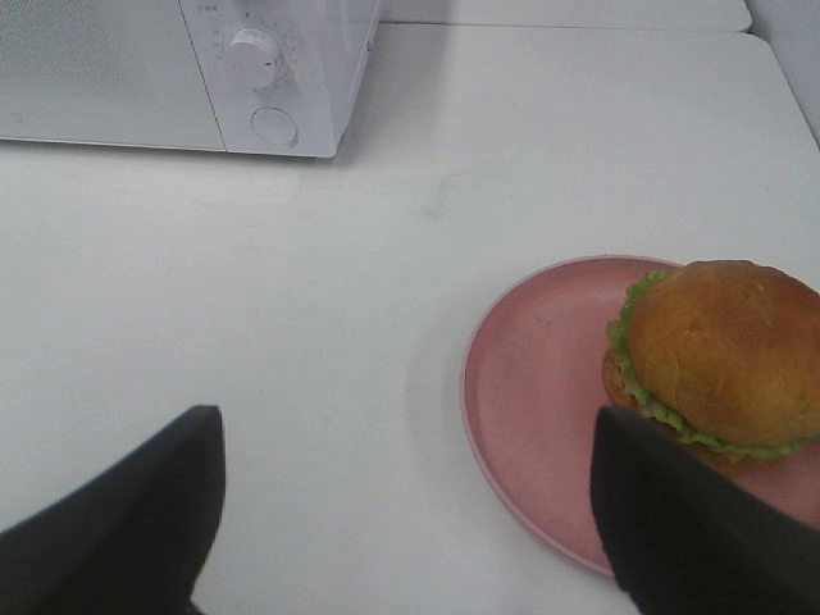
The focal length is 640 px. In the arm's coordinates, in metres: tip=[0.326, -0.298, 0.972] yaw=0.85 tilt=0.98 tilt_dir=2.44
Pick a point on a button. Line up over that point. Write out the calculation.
Button: pixel (274, 124)
Where the gripper would land: below the picture
Error right in the picture: about -0.105 m
Error up in the picture: about 0.350 m
Picture right, in the arm's axes = (cos(yaw), sin(yaw)) = (cos(0.85), sin(0.85)) = (0.660, 0.751)
Picture up, in the arm's axes = (-sin(yaw), cos(yaw)) = (-0.751, 0.660)
Move = error right * picture right + error up * picture up = -0.105 * (0.660, 0.751) + 0.350 * (-0.751, 0.660) = (-0.332, 0.152) m
New position = tip + move = (0.326, -0.298) + (-0.332, 0.152) = (-0.006, -0.146) m
Distance to move = sqrt((-0.332)^2 + 0.152^2) = 0.365 m
Lined up before the move (within 0.02 m)? 0.365 >= 0.02, so no
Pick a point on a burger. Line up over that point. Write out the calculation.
Burger: pixel (720, 352)
Where the gripper would land: below the picture
Error right in the picture: about 0.149 m
Error up in the picture: about 0.105 m
Picture right, in the arm's axes = (cos(yaw), sin(yaw)) = (cos(0.85), sin(0.85)) = (0.660, 0.751)
Picture up, in the arm's axes = (-sin(yaw), cos(yaw)) = (-0.751, 0.660)
Move = error right * picture right + error up * picture up = 0.149 * (0.660, 0.751) + 0.105 * (-0.751, 0.660) = (0.019, 0.181) m
New position = tip + move = (0.326, -0.298) + (0.019, 0.181) = (0.345, -0.117) m
Distance to move = sqrt(0.019^2 + 0.181^2) = 0.182 m
Lined up before the move (within 0.02 m)? 0.182 >= 0.02, so no
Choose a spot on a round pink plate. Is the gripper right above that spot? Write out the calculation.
Round pink plate: pixel (538, 385)
Where the gripper would land: below the picture
Error right in the picture: about 0.079 m
Error up in the picture: about 0.132 m
Picture right, in the arm's axes = (cos(yaw), sin(yaw)) = (cos(0.85), sin(0.85)) = (0.660, 0.751)
Picture up, in the arm's axes = (-sin(yaw), cos(yaw)) = (-0.751, 0.660)
Move = error right * picture right + error up * picture up = 0.079 * (0.660, 0.751) + 0.132 * (-0.751, 0.660) = (-0.047, 0.146) m
New position = tip + move = (0.326, -0.298) + (-0.047, 0.146) = (0.279, -0.152) m
Distance to move = sqrt((-0.047)^2 + 0.146^2) = 0.153 m
Lined up (within 0.02 m)? 0.153 >= 0.02, so no
